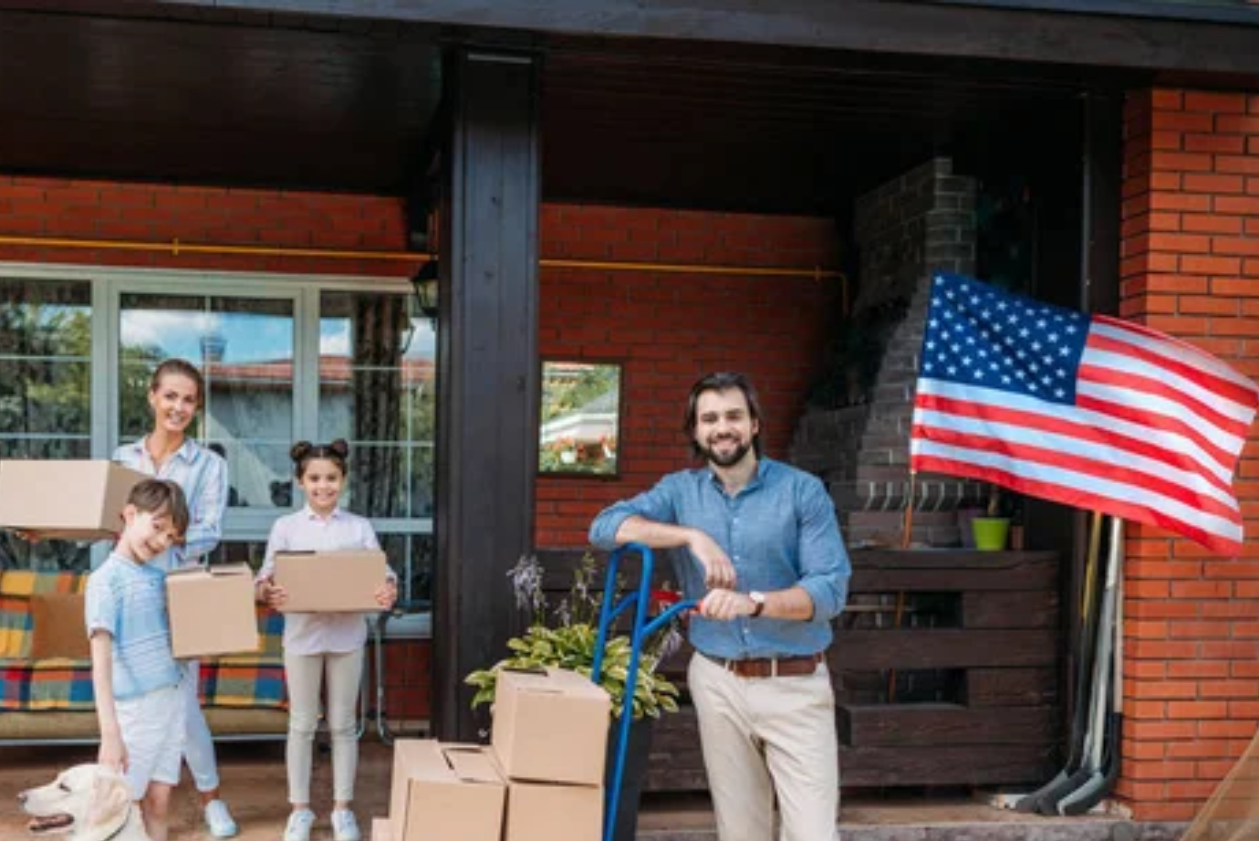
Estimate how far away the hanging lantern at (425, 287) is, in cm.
657.4
